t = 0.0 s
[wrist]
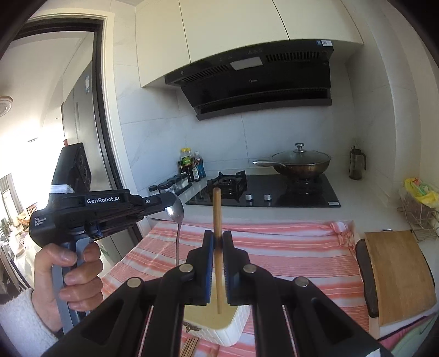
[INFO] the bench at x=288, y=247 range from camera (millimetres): 509
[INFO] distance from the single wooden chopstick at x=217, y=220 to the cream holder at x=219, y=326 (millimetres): 223
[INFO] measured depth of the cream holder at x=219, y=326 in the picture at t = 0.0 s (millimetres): 211
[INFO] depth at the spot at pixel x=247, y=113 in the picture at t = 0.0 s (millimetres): 1021
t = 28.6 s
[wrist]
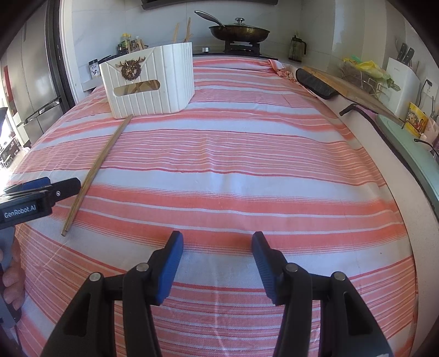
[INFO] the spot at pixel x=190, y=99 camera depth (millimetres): 293
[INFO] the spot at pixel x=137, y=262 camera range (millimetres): 109
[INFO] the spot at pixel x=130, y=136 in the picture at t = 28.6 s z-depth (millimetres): 217
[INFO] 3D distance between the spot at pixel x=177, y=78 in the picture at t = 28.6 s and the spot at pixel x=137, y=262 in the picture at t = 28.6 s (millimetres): 259
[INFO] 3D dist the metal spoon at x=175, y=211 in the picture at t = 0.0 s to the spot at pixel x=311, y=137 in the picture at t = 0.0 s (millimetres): 1018
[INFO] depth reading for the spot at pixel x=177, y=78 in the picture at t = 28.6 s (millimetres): 222
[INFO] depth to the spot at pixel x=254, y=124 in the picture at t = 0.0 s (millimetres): 1032
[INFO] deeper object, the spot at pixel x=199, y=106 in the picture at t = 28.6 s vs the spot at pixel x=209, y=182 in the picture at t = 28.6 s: spot at pixel x=199, y=106 in the picture at t = 28.6 s
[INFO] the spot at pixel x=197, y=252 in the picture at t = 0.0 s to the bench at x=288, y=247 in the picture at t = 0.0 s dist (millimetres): 510
